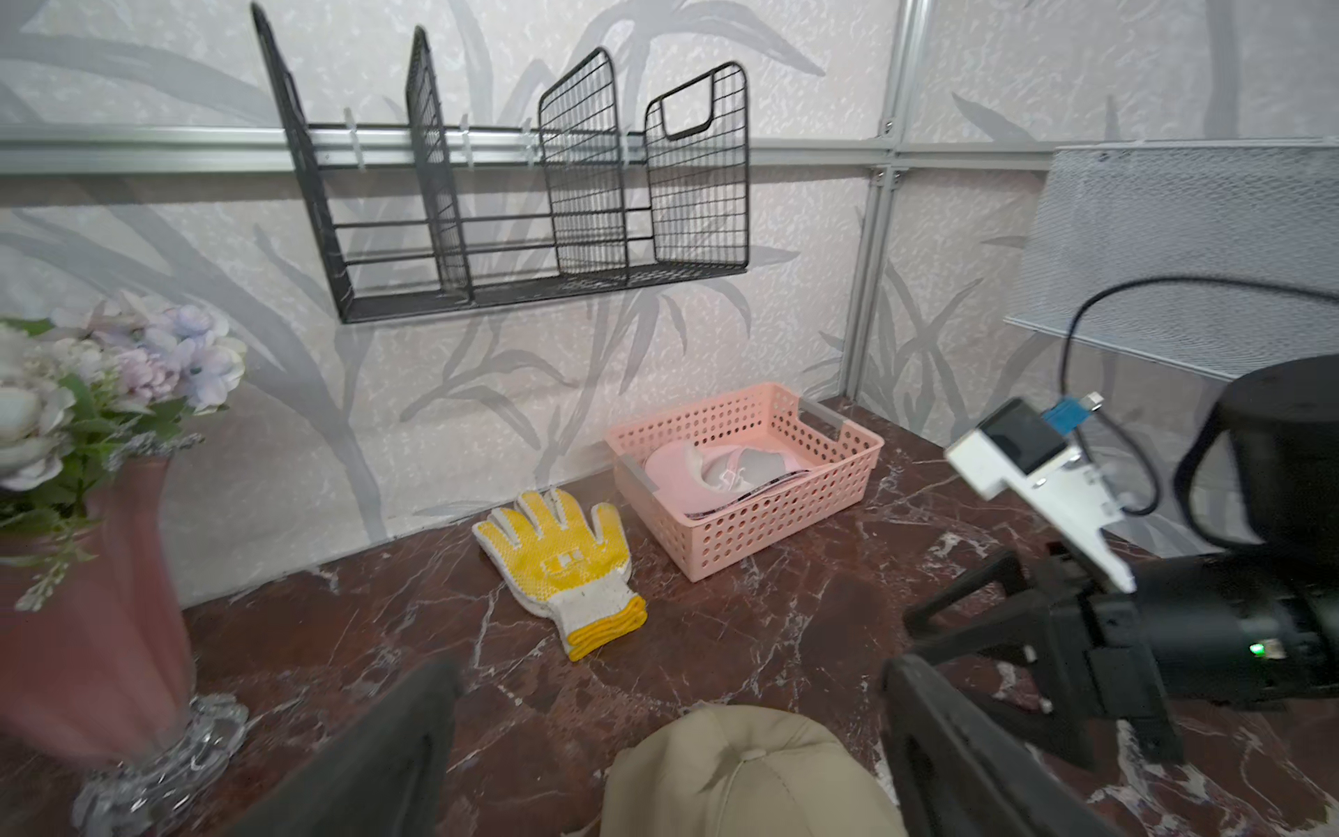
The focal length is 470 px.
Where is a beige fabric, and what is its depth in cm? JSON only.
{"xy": [746, 771], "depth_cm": 24.1}
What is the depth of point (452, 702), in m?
0.096
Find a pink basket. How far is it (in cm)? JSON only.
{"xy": [750, 416], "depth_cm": 73.1}
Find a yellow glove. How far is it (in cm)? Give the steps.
Pixel: (565, 568)
Opposite edges: (515, 596), (624, 535)
Size in pixels = √((624 - 515)² + (596 - 535)²) = 125 px
Actual size ≈ 12.8 cm
Distance = focal length × actual size / size in pixels = 470 × 12.8 / 125 = 48.1 cm
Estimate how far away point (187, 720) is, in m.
0.343
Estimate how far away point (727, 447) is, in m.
0.698
